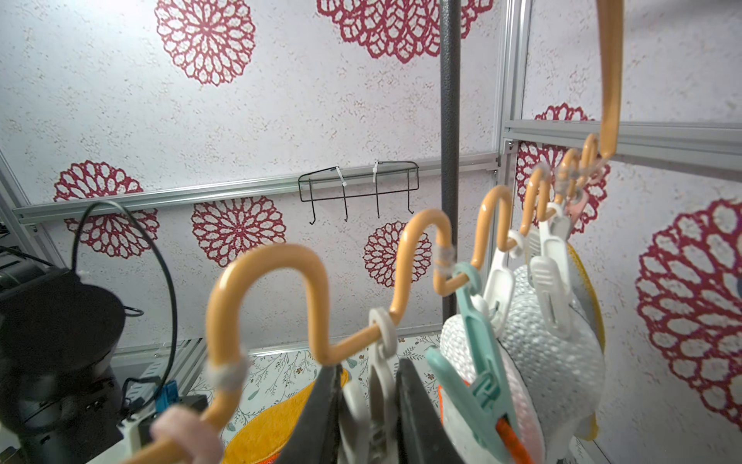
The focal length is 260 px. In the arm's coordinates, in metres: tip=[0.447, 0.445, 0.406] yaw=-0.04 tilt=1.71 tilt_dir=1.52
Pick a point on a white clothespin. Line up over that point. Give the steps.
White clothespin: at (377, 378)
Spot straight below the gripper: (369, 375)
Offset right in the image ~ 0.003 m
Offset up in the image ~ -0.012 m
Image right, in the arm's axes = (cos(yaw), sin(yaw)) = (cos(-0.04), sin(-0.04)) = (0.999, -0.040)
Image up, in the arm's axes = (-sin(yaw), cos(yaw)) = (0.040, 0.999)
Move = offset right * image right + offset up * image up = 0.003 * (0.999, -0.040) + (-0.012) * (0.040, 0.999) = (0.003, -0.012) m
Target = tip + move = (0.447, 0.445) + (0.003, -0.012) = (0.450, 0.433) m
Length of the move = sqrt(0.003**2 + (-0.012)**2) = 0.012 m
Lined up to begin with (within 0.02 m)? 0.012 < 0.02, so yes
